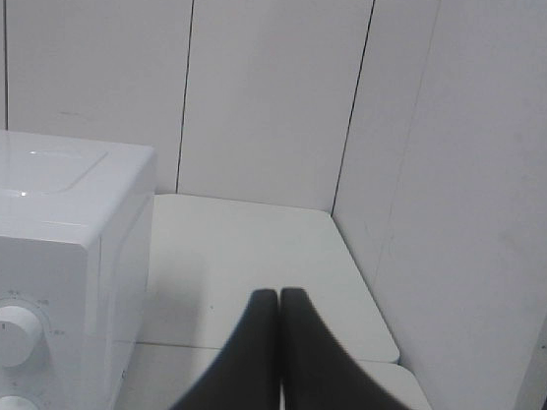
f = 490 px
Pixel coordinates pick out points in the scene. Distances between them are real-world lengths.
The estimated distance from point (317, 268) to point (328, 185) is twenty-four centimetres.
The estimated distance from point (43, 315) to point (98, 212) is eight centimetres.
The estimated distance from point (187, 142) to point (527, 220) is sixty-eight centimetres.
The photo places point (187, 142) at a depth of ninety-eight centimetres.
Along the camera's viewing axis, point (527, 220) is forty-four centimetres out.
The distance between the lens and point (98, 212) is thirty-seven centimetres.
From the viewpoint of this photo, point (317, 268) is eighty-five centimetres away.
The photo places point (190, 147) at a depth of ninety-nine centimetres.
